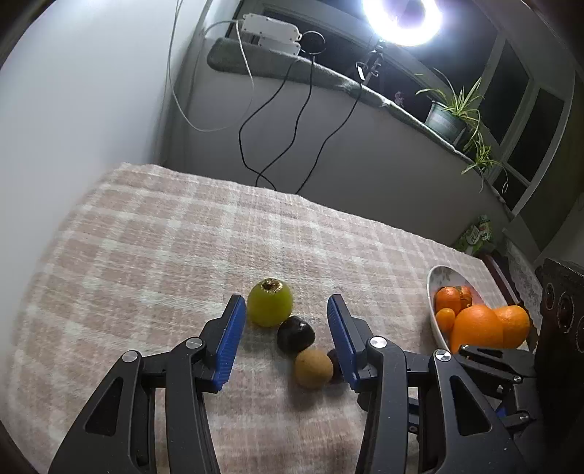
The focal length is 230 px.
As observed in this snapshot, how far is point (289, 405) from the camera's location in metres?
0.115

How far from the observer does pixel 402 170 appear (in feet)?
1.887

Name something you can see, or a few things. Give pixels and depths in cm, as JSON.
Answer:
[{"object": "green fruit", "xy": [270, 303], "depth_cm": 14.1}, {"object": "tan round fruit", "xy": [313, 368], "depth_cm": 12.3}, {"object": "dark fruit", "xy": [295, 334], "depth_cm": 13.9}, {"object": "checked cloth", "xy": [164, 237], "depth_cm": 17.2}]

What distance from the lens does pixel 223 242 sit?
0.634ft

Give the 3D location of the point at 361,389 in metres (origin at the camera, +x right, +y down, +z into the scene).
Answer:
(0.026, 0.051, 0.064)

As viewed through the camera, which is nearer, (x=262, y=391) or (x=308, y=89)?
(x=262, y=391)

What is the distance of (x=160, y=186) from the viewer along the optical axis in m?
0.212

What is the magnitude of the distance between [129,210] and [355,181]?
558 millimetres

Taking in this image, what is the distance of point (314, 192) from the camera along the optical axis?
2.009ft

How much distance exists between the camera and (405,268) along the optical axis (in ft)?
0.899

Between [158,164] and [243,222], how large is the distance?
0.366m

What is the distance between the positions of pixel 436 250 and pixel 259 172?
43.4 cm

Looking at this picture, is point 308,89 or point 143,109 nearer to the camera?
point 143,109

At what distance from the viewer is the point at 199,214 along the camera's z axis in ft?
0.677

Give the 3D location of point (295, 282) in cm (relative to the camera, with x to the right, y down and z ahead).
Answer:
(0.7, 3.4, 19.3)

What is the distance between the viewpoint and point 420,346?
0.600ft

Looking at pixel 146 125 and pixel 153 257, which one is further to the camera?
pixel 146 125

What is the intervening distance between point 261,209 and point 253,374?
174 millimetres
